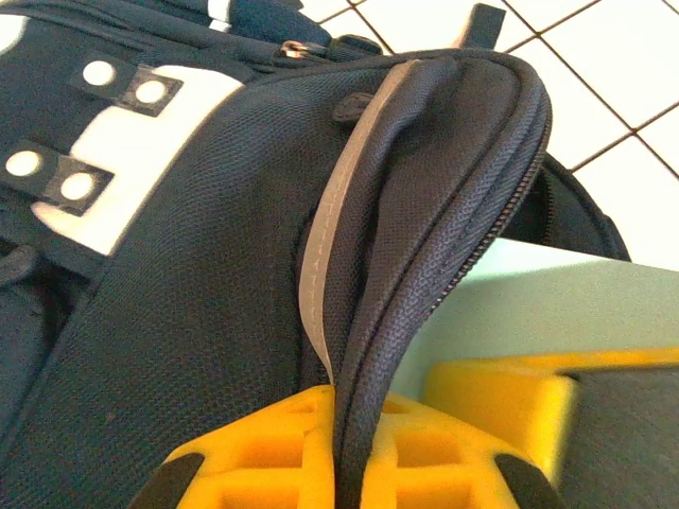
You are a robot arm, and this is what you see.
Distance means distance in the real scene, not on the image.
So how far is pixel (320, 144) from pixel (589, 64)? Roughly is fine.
~25 centimetres

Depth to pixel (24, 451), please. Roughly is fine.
It's about 14 centimetres away.

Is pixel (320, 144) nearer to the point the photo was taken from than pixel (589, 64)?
Yes.

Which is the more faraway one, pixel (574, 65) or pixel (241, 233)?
Pixel (574, 65) is further.

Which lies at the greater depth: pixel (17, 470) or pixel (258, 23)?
It would be pixel (258, 23).

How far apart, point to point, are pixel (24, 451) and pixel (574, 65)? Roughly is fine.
Close to 38 centimetres.

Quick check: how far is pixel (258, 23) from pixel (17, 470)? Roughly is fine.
Straight line: 24 centimetres.

